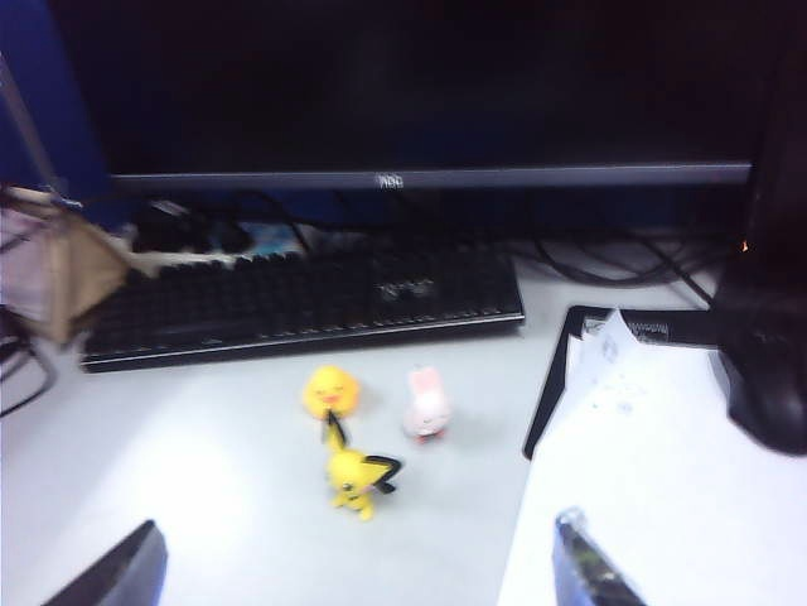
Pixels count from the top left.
lateral correction for the yellow duck located at (330, 390) ... left 0.060 m
the white doll located at (428, 404) forward offset from the fingertips along the tool axis ... 0.242 m
distance, fingertips to the yellow pointy-eared doll located at (352, 476) ... 0.283 m
the white doll located at (428, 404) sideways correction ... right 0.016 m
the yellow duck located at (330, 390) along-axis offset from the jaw tips ... 0.287 m
